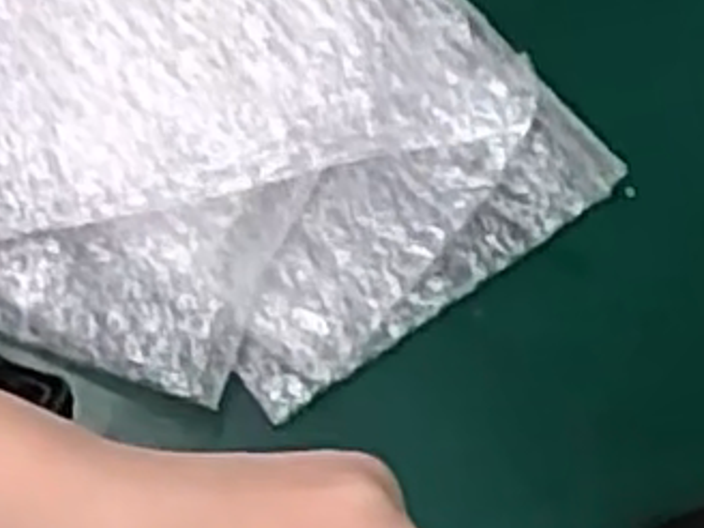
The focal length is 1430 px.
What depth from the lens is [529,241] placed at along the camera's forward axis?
484mm

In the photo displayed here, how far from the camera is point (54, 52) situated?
0.477 meters

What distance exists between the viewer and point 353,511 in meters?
0.311

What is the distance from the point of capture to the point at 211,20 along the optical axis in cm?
48.4

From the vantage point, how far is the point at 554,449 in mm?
455

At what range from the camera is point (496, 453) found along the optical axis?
451 mm

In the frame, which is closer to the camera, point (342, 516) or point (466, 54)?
point (342, 516)

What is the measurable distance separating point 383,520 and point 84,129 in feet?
0.684

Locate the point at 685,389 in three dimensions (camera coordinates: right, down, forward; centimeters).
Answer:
(11.1, 4.2, 47.7)

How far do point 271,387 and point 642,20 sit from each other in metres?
0.209

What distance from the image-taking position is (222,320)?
0.448 meters

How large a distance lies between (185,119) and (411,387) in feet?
0.378

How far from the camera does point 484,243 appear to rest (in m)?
0.479

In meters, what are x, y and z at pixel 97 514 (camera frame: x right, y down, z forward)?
(-0.057, 0.056, 0.322)

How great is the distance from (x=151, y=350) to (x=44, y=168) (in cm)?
7.2

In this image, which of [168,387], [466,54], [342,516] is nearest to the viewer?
[342,516]

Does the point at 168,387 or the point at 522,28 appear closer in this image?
the point at 168,387

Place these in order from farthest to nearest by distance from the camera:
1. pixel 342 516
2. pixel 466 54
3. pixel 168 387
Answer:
1. pixel 466 54
2. pixel 168 387
3. pixel 342 516

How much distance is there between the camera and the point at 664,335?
48.6cm

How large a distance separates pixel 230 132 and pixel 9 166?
73mm

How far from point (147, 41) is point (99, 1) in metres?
0.023

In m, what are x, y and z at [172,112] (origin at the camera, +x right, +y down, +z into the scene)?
(-0.059, -0.050, 0.470)

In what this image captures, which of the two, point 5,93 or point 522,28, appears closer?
point 5,93
